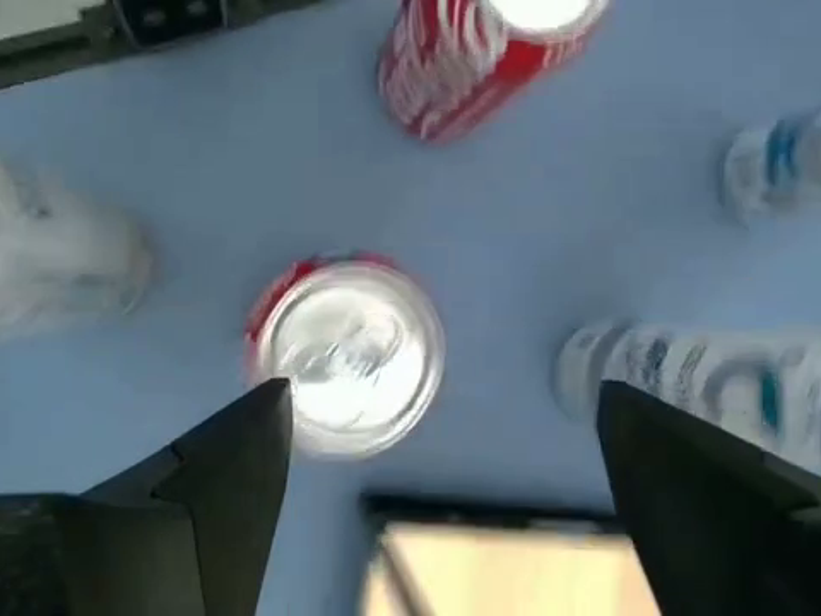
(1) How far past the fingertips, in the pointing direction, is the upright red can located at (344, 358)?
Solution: I'd say 0.043 m.
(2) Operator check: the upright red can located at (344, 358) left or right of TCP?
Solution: The answer is left.
